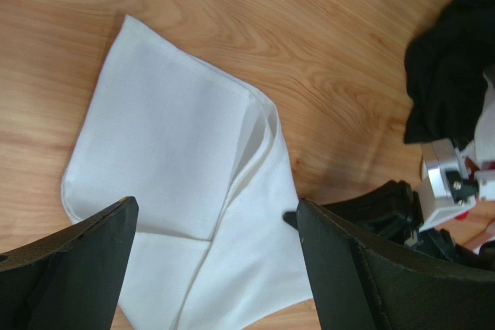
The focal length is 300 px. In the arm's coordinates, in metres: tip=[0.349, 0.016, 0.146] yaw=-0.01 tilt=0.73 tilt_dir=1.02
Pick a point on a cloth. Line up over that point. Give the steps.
Cloth: at (180, 145)
Spot straight below the gripper: (153, 152)
Error right in the picture ≈ 0.025 m
Error up in the picture ≈ 0.004 m
Picture right, in the arm's axes = (cos(yaw), sin(yaw)) = (cos(-0.01), sin(-0.01)) = (1.000, -0.010)
Picture up, in the arm's axes = (-sin(yaw), cos(yaw)) = (0.010, 1.000)
Move = error right × picture right + error up × picture up = 0.025 × (1.000, -0.010) + 0.004 × (0.010, 1.000) = (0.025, 0.004) m
Goal = tip + move = (0.349, 0.016) + (0.025, 0.004) = (0.374, 0.020) m
Length of the move = √(0.025² + 0.004²) = 0.025 m
Lined up to begin with (within 0.02 m)? 0.025 ≥ 0.02, so no
